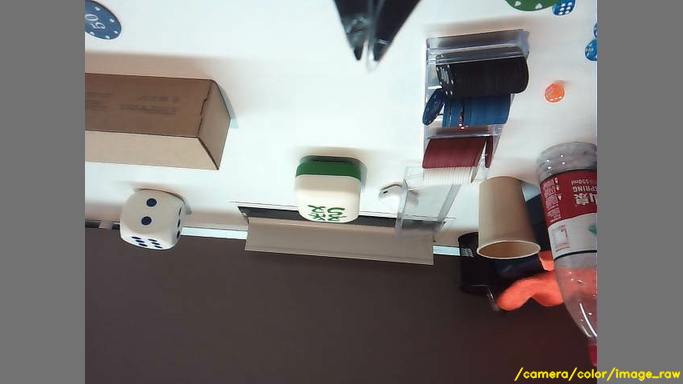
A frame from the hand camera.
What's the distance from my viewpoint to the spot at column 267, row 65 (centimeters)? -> Around 33.4 centimeters.
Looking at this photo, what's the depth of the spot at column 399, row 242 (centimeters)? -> Around 70.9 centimeters.
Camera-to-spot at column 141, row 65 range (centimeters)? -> Around 34.7 centimeters.
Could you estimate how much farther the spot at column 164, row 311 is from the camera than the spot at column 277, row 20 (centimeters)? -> Around 39.5 centimeters.
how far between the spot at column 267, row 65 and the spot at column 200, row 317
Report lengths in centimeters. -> Around 52.8 centimeters.
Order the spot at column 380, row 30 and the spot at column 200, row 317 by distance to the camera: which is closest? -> The spot at column 380, row 30.
